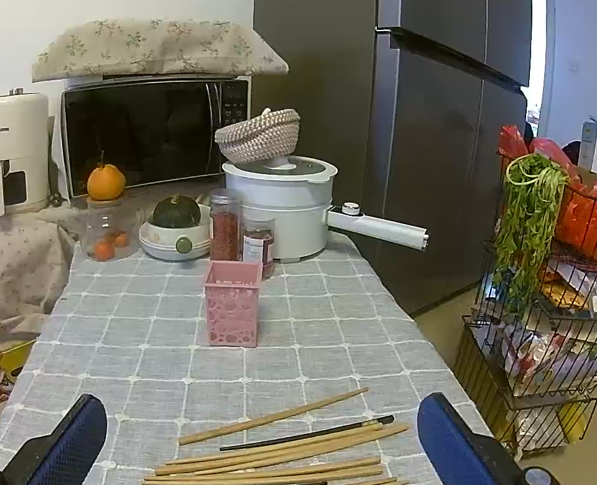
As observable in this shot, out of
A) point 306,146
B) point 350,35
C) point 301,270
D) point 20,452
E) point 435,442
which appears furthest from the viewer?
point 306,146

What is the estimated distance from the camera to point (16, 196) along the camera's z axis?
2.299 feet

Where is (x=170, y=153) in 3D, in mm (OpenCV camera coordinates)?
(-296, -216, 855)

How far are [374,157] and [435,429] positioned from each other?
32.62 inches

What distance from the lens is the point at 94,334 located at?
511 millimetres

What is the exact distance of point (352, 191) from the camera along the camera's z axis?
0.957m

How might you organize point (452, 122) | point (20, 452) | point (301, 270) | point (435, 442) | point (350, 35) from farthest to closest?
1. point (452, 122)
2. point (350, 35)
3. point (301, 270)
4. point (435, 442)
5. point (20, 452)

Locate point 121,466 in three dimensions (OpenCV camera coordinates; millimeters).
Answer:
(-178, 223, 309)

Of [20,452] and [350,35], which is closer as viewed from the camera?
[20,452]

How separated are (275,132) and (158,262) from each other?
349 mm

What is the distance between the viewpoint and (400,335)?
1.874 ft

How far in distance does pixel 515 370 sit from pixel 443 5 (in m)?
0.844

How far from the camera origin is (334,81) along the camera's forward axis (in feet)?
3.040

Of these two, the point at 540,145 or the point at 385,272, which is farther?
the point at 385,272

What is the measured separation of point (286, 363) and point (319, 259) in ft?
1.098

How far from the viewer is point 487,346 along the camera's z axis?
70.1cm

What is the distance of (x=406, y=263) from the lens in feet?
3.394

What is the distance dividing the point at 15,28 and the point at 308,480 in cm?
126.7

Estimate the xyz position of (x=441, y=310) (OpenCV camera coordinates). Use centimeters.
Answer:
(50.6, 22.6, 126.4)

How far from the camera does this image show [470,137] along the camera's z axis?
3.378ft

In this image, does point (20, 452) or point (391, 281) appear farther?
point (391, 281)

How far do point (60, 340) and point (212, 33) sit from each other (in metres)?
0.728

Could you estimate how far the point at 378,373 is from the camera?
0.487 meters
